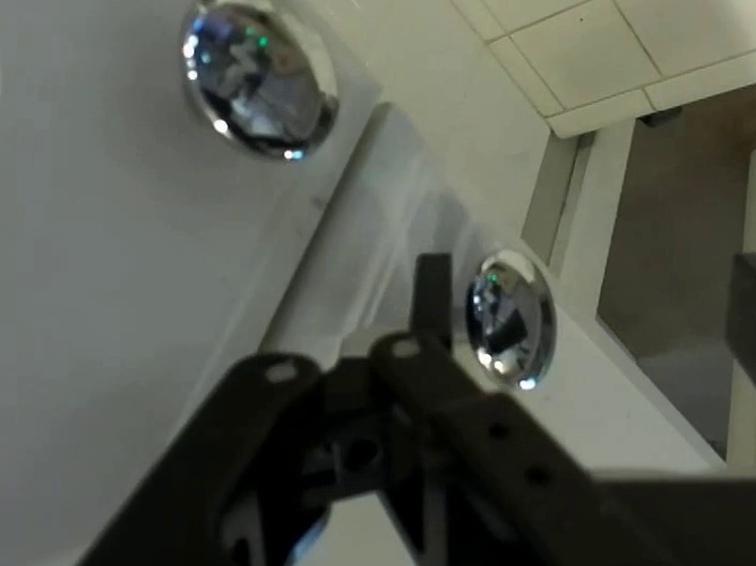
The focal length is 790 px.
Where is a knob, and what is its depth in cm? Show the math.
Position in the image: (257, 60)
Edge pixels: (197, 0), (318, 144)
Span in pixels = √((318 - 197)² + (144 - 0)²) = 188 px
Real span ≈ 3.2 cm
Distance = focal length × real span / span in pixels = 790 × 3.2 / 188 = 13.4 cm
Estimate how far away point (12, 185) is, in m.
0.12
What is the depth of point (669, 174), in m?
2.27
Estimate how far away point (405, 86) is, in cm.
68.2
